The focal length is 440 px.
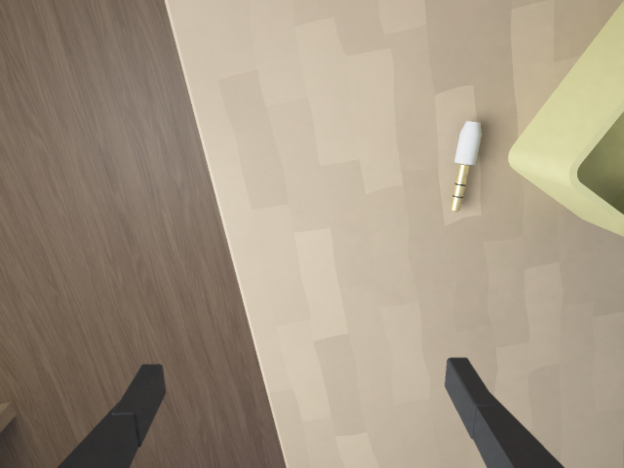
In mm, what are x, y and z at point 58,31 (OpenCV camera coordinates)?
(-580, -464, 1004)

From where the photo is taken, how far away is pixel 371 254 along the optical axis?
28.6cm

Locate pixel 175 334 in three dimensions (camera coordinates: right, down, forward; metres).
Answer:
(-0.387, 0.287, 1.244)

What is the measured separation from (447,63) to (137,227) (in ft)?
3.427

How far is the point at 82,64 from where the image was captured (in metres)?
1.026

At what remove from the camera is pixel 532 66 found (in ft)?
0.839

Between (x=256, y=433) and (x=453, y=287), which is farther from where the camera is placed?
(x=256, y=433)

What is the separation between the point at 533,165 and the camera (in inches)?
9.54

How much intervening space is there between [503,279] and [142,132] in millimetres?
994

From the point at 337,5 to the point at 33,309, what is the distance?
1282 millimetres

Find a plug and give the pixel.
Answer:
(465, 158)

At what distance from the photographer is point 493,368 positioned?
12.44 inches

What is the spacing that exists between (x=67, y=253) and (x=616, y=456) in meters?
1.212

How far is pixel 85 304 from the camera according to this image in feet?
3.955

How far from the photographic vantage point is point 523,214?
0.927 feet

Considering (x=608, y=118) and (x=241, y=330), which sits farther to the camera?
(x=241, y=330)

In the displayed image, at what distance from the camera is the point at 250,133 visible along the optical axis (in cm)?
26.0

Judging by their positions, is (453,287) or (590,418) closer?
(453,287)
